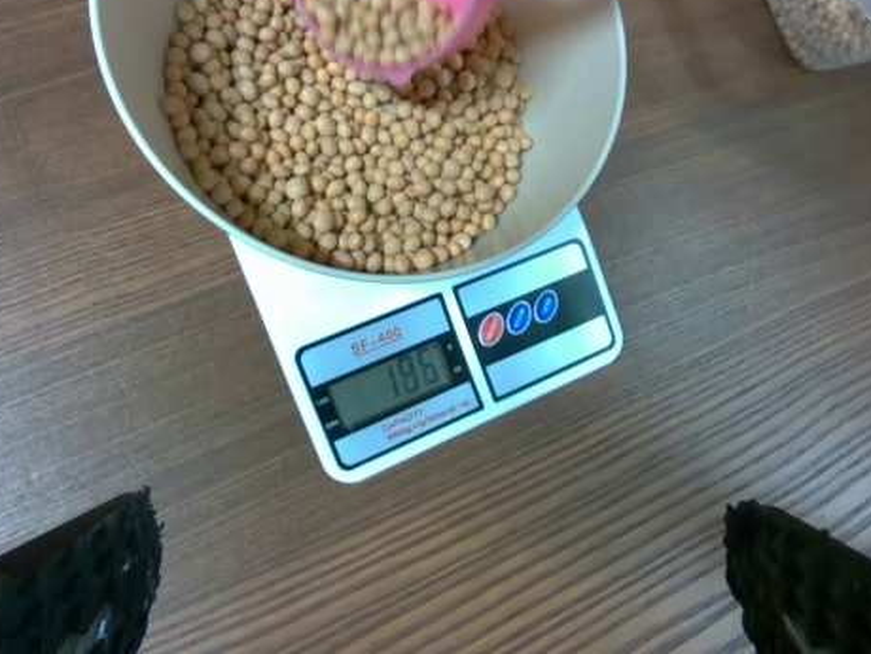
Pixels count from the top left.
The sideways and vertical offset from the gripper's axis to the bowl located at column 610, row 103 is 0.05 meters to the right and 0.04 meters up.
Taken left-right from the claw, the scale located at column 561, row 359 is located 0.05 meters to the right.
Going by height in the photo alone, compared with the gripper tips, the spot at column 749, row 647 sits lower.
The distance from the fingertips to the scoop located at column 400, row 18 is 0.17 meters.
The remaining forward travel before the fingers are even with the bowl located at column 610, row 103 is 0.16 meters.
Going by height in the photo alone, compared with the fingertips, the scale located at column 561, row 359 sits higher.
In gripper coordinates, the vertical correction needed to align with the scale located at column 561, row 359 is 0.07 meters down.
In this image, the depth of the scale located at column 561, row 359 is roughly 0.29 meters.
